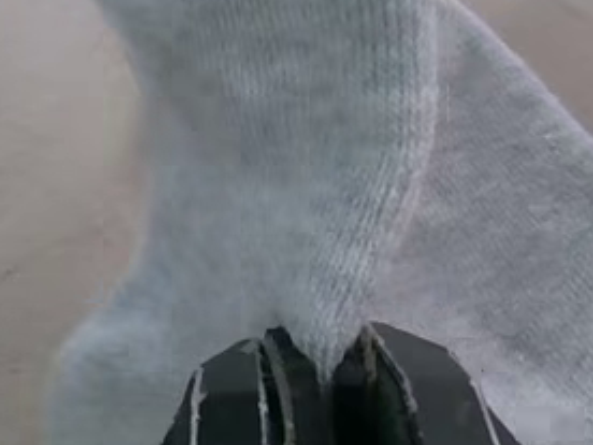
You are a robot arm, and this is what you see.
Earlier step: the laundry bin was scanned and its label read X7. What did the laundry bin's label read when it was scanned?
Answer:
X7
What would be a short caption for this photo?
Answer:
Gripper pinching grey knit fabric
Is the knit fabric at (263, 31) more than 40 mm from where the picture was taken? Return JSON.
Answer:
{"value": true}
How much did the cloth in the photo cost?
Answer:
The photo can't show what the cloth cost, so I can't tell.
Measure how far the knit fabric at (263, 31) and the point at (237, 35) are from each other. Give it in millimetres. Return JSON.
Answer:
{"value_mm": 4}
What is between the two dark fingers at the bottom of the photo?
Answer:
A bunched-up part of the grey knit cloth is between them.
